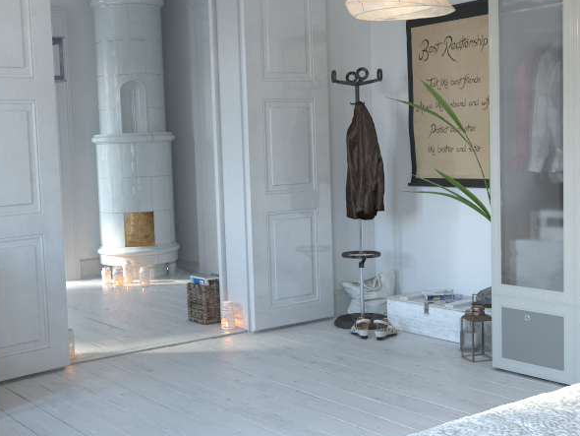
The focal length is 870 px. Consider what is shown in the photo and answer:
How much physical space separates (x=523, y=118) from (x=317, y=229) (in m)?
2.38

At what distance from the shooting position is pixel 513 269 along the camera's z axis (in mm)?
6913

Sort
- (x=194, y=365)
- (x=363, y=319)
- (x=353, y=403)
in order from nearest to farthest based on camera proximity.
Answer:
1. (x=353, y=403)
2. (x=194, y=365)
3. (x=363, y=319)

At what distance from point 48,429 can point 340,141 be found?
3.06 m

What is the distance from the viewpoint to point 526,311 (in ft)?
14.5

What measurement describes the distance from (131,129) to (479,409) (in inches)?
193

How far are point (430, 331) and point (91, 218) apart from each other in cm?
398

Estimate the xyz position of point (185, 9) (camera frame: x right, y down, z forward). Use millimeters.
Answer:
(-989, -1968, 8193)

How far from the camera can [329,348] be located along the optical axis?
5.13 meters

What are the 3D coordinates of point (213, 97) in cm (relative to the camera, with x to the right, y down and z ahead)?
(-50, -79, 572)

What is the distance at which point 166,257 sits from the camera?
7981 millimetres

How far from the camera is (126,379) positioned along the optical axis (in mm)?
4544

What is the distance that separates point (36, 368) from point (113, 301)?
2.23m

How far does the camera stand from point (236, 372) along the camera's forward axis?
4649mm

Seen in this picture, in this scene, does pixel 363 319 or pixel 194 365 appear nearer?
pixel 194 365

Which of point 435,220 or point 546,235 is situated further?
point 546,235

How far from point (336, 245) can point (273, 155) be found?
871 millimetres

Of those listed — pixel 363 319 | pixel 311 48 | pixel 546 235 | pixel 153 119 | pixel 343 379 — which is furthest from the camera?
pixel 153 119

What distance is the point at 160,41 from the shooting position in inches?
315

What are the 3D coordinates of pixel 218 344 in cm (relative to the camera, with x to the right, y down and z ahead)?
(-43, 77, 529)

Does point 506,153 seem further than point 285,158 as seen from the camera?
Yes

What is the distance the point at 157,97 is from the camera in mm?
7942

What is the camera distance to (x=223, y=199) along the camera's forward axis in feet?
19.0
